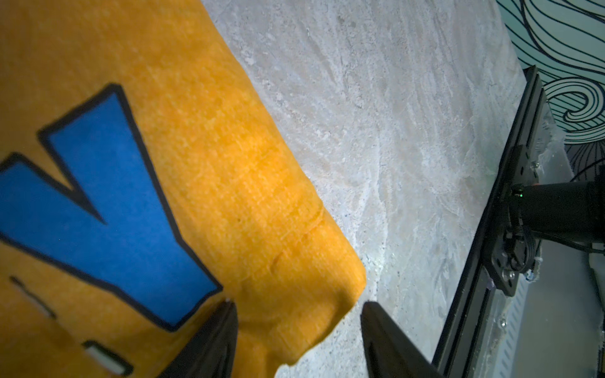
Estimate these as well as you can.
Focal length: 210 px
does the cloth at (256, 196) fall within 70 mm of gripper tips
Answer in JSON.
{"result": true}

